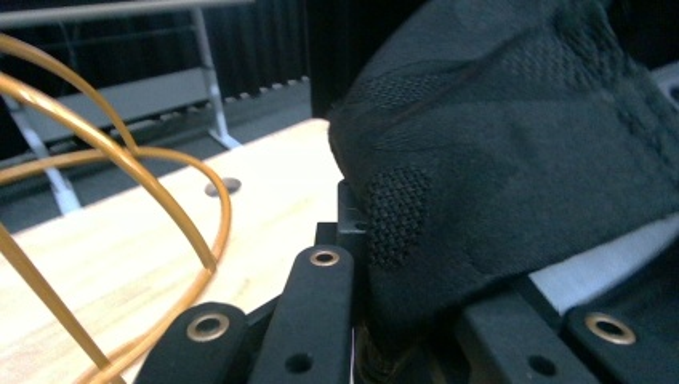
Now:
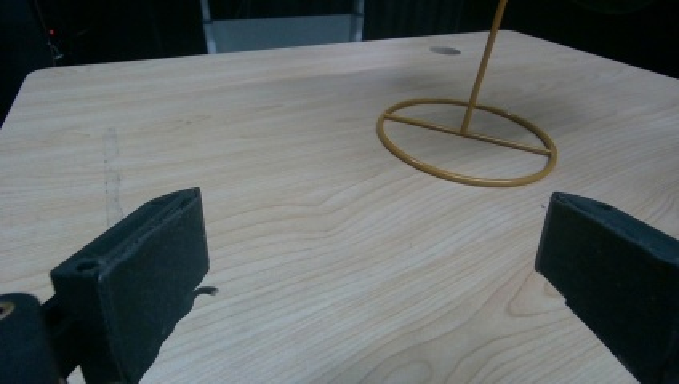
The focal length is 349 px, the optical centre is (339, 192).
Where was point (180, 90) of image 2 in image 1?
out of view
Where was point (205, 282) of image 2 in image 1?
out of view
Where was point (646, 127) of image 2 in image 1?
hidden
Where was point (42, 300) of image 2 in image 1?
out of view
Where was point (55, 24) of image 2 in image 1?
out of view
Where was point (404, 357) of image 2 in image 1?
out of view
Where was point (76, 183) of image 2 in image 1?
out of view
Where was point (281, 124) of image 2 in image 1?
out of view
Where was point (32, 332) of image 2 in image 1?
on the gripper
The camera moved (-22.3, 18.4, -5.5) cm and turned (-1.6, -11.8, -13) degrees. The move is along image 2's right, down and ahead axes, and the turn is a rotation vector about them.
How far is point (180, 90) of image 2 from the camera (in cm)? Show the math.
In image 1: out of view, so can't triangulate
Estimated depth ≈ 38.1 cm
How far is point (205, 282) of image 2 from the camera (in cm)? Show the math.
In image 1: out of view, so can't triangulate
Estimated depth ≈ 18.2 cm
